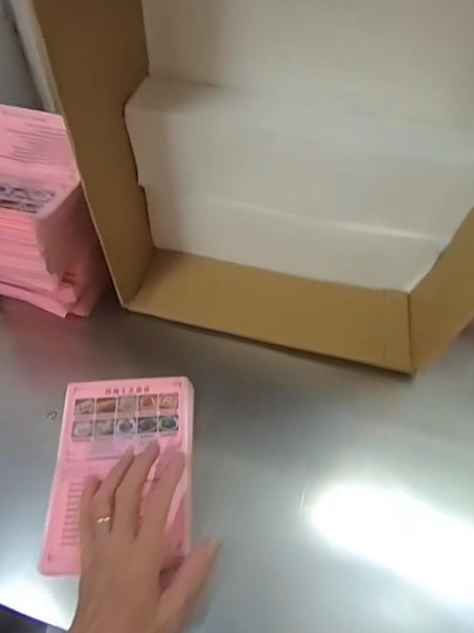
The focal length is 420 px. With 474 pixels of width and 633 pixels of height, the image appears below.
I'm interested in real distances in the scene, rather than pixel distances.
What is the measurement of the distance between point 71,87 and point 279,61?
24.0 cm

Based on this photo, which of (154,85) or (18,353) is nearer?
(154,85)

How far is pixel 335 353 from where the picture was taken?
52.0cm

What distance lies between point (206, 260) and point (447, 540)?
1.292ft

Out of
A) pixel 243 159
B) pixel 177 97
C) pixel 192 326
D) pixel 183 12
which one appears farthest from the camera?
pixel 192 326

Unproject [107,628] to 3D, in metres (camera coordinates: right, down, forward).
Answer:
(-0.091, 0.218, 0.315)

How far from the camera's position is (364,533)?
1.570ft

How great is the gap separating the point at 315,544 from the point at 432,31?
0.563 metres

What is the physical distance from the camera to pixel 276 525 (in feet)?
1.665

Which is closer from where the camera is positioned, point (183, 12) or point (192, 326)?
point (183, 12)

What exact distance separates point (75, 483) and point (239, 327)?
25.0cm

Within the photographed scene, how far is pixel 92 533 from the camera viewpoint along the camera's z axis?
35.8cm

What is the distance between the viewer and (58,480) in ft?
1.316

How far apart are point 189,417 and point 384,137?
0.375m

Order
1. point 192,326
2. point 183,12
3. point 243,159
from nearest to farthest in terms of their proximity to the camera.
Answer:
point 183,12 → point 243,159 → point 192,326

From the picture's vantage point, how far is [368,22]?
0.424 metres

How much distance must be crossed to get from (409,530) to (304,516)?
11.3cm

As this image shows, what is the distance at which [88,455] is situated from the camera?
0.419 meters

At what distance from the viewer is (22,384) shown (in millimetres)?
596

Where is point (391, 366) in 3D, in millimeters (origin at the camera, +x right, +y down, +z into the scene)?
(178, 56, 494)

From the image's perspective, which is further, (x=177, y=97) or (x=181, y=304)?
(x=181, y=304)

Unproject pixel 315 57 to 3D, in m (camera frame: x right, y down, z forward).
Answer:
(0.087, -0.286, 0.446)

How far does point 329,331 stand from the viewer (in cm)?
52.1
